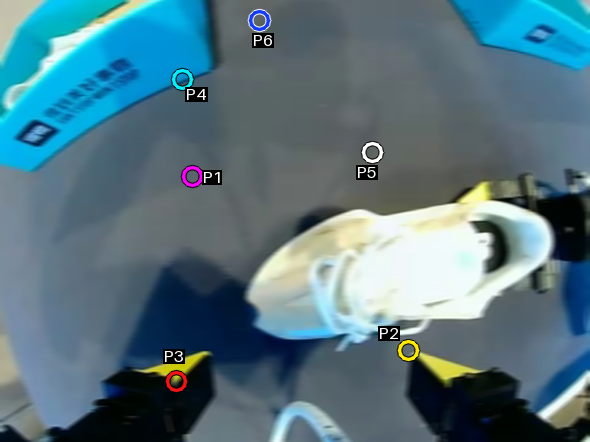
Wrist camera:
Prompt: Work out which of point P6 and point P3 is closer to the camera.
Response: Point P3

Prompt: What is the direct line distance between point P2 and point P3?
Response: 276 mm

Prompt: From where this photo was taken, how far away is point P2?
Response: 269 mm

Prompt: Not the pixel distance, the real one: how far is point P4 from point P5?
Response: 253 mm

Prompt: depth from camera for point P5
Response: 289 mm

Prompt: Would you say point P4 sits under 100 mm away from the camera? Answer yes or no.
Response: No

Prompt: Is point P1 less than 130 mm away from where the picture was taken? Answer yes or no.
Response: No

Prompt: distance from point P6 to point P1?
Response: 241 mm

